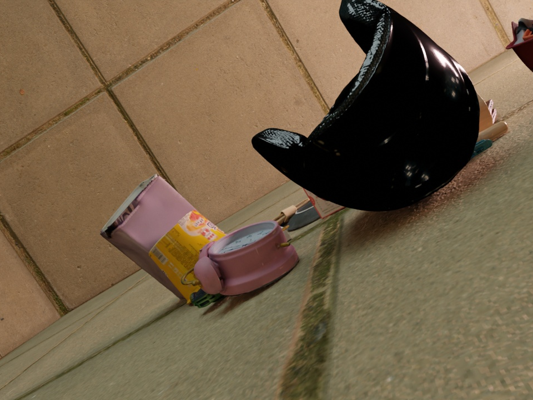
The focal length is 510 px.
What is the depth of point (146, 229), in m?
0.909
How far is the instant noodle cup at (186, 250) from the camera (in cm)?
87.2
